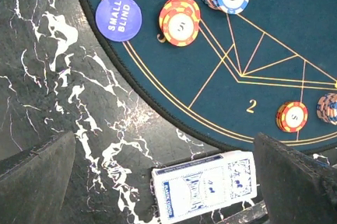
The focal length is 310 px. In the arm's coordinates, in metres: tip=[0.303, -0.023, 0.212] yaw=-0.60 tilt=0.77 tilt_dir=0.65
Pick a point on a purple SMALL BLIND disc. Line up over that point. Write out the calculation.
Purple SMALL BLIND disc: at (118, 17)
Spot straight below the gripper: (112, 93)
Error right in the picture ≈ 0.007 m
Error up in the picture ≈ 0.081 m
Picture right, in the arm's axes = (cos(yaw), sin(yaw)) = (cos(-0.60), sin(-0.60)) = (0.825, -0.565)
Picture up, in the arm's axes = (-sin(yaw), cos(yaw)) = (0.565, 0.825)
Move = error right × picture right + error up × picture up = 0.007 × (0.825, -0.565) + 0.081 × (0.565, 0.825) = (0.052, 0.063) m
Goal = tip + move = (0.303, -0.023) + (0.052, 0.063) = (0.355, 0.040) m
Length of the move = √(0.052² + 0.063²) = 0.082 m
Lined up before the move (within 0.02 m)? 0.082 ≥ 0.02, so no
